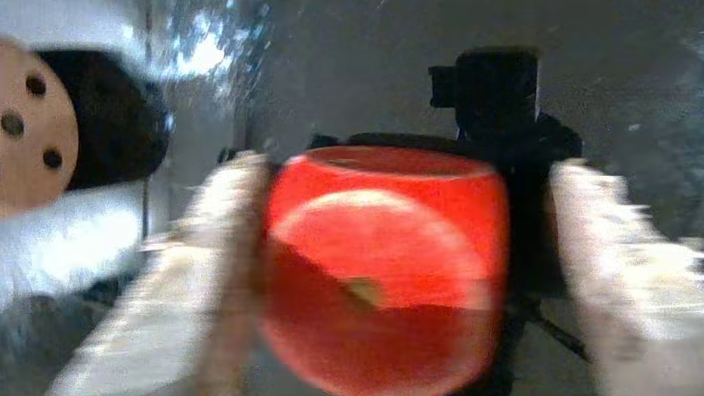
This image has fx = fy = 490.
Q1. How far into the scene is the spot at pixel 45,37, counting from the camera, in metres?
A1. 0.170 metres

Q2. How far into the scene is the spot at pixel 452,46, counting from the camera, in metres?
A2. 0.137 metres

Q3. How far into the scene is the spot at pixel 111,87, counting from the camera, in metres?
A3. 0.164 metres

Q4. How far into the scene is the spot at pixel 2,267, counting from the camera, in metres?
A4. 0.195 metres

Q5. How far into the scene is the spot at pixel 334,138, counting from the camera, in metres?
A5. 0.150 metres

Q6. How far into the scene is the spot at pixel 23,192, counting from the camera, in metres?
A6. 0.141 metres

